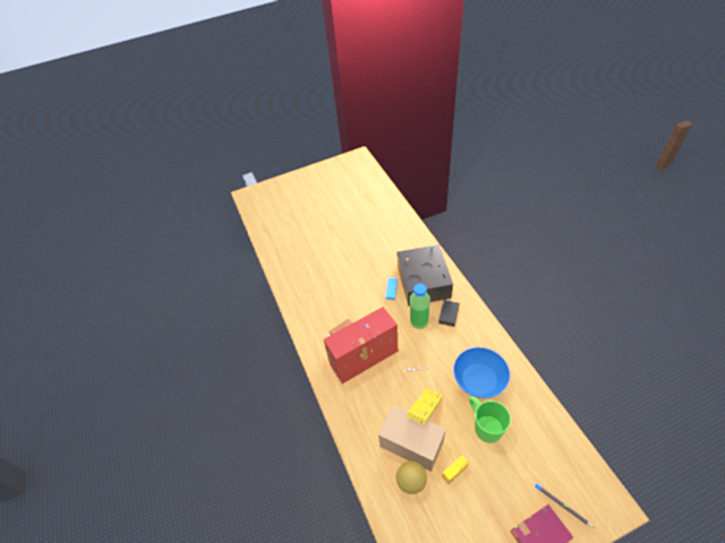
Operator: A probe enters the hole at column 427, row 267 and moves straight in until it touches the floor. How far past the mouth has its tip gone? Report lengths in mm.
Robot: 4
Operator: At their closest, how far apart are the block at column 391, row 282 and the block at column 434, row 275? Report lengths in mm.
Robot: 11
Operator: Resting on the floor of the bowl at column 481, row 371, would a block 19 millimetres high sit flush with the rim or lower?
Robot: yes
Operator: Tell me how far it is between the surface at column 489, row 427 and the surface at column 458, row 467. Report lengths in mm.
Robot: 138
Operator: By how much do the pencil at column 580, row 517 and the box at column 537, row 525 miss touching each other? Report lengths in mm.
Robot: 20
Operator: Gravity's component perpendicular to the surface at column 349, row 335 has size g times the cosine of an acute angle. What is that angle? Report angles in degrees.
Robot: 0
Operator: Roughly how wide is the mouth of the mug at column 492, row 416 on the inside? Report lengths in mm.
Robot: 73
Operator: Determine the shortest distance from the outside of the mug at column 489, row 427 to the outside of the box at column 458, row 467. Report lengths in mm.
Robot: 64
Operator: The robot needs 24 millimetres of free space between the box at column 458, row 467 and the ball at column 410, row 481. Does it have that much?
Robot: yes
